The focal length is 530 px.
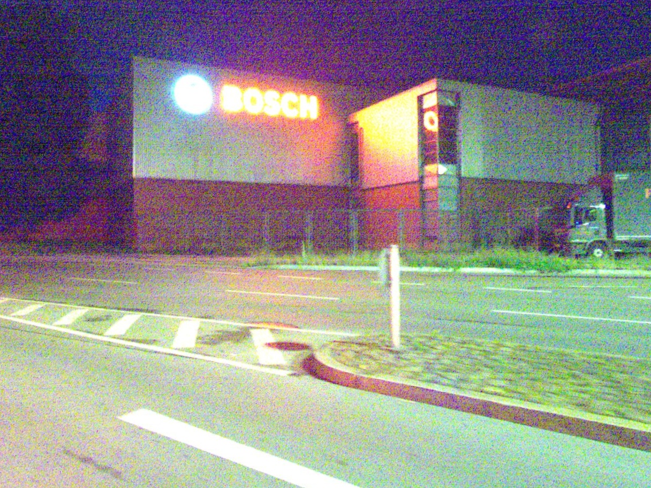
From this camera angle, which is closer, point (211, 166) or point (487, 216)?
point (487, 216)

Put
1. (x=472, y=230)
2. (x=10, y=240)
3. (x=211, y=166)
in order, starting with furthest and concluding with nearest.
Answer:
(x=10, y=240) → (x=211, y=166) → (x=472, y=230)

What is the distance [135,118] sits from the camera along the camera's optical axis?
31617mm

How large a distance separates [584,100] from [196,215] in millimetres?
27987

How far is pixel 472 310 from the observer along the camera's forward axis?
9375 millimetres

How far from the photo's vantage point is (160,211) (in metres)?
32.4

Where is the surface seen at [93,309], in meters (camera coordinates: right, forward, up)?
(-4.21, 9.58, -1.15)

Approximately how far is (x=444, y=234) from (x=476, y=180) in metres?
3.83

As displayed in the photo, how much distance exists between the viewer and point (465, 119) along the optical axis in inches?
1212

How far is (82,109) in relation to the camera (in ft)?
121

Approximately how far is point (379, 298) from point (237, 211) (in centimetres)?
2495

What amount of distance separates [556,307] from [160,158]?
27.5m

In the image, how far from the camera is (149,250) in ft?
106

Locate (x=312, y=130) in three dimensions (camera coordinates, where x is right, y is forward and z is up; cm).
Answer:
(-93, 3740, 783)

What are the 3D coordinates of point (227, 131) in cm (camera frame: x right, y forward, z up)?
(-643, 3437, 715)

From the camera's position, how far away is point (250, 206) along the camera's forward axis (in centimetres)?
3521

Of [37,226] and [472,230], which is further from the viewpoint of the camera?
[37,226]

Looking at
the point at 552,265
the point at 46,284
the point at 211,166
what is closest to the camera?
the point at 46,284

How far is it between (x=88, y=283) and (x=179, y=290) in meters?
3.63

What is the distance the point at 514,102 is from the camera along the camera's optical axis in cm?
3258

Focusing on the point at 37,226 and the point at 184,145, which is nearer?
the point at 184,145

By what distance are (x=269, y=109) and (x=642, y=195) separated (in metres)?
22.5

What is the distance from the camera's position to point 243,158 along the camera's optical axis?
115ft
